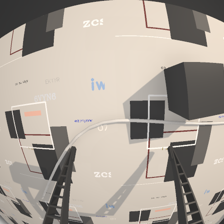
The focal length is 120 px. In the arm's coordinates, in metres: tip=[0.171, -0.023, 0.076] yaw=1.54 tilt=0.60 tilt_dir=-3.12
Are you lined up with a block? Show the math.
Block: at (196, 89)
Where the gripper would land if it went straight down: (122, 141)
Offset right in the picture ≈ 0.058 m
Offset up in the picture ≈ 0.065 m
Picture right, in the arm's axes = (cos(yaw), sin(yaw)) = (cos(1.54), sin(1.54)) = (0.031, 1.000)
Picture up, in the arm's axes = (-sin(yaw), cos(yaw)) = (-1.000, 0.031)
Move = offset right × picture right + offset up × picture up = 0.058 × (0.031, 1.000) + 0.065 × (-1.000, 0.031) = (-0.063, 0.060) m
Target = tip + move = (0.171, -0.023) + (-0.063, 0.060) = (0.108, 0.037) m
Distance to move = √((-0.063)² + 0.060²) = 0.087 m
Lined up (within 0.02 m)? 0.087 ≥ 0.02, so no
